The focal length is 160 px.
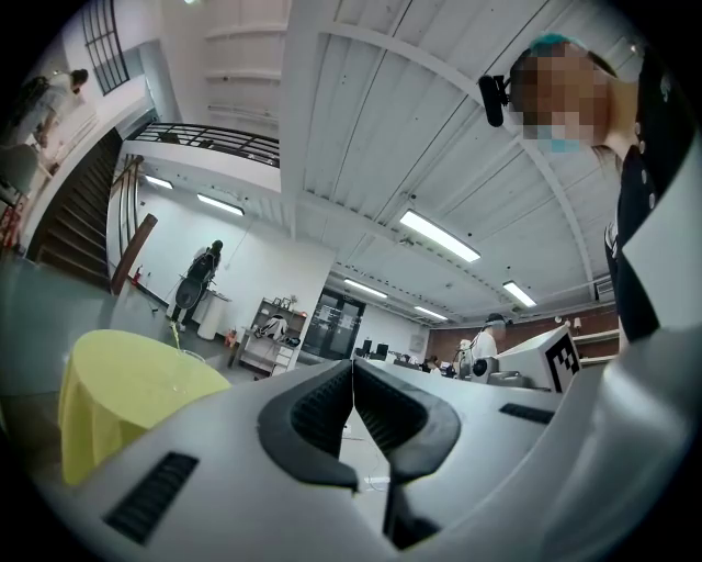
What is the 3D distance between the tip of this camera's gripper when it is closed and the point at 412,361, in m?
4.788

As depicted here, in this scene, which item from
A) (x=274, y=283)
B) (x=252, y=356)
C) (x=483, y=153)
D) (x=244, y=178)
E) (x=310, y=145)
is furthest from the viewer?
(x=274, y=283)

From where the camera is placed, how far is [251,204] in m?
2.907

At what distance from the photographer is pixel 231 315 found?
2608 millimetres

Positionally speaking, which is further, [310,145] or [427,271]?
[427,271]

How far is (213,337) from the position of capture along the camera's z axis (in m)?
2.138

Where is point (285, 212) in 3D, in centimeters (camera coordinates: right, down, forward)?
(-122.9, -128.4, 289.2)

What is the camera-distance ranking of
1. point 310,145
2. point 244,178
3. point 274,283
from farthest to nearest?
point 274,283, point 244,178, point 310,145

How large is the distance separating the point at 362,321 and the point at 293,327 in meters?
2.650

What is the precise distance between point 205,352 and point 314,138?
2860mm

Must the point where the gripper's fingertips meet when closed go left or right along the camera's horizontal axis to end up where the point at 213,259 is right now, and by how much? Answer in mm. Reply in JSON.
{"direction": "left", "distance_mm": 2051}

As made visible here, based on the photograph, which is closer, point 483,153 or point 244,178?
point 483,153

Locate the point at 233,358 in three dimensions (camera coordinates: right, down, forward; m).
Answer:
(-1.889, 1.254, 2.196)

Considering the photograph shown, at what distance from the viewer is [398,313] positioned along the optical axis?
520.2 centimetres

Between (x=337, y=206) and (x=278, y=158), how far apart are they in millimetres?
1544

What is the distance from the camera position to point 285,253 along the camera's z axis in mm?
3223

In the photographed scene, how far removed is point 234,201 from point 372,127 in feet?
10.263

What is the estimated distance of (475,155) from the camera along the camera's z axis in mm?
1136

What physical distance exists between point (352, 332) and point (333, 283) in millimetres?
1619

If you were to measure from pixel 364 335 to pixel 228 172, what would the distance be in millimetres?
5055

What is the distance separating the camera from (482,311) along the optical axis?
4031 mm

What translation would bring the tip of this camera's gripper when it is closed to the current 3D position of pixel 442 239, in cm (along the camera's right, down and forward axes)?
(108.1, -53.6, 169.3)

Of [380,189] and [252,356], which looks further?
[252,356]

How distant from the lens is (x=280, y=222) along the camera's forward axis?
3.249 metres

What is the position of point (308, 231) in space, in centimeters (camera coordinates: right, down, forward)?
(-85.6, -100.3, 324.8)

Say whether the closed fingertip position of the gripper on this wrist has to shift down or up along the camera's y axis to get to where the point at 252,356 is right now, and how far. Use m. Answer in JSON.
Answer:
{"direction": "down", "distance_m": 1.250}

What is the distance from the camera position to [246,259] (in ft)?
9.664
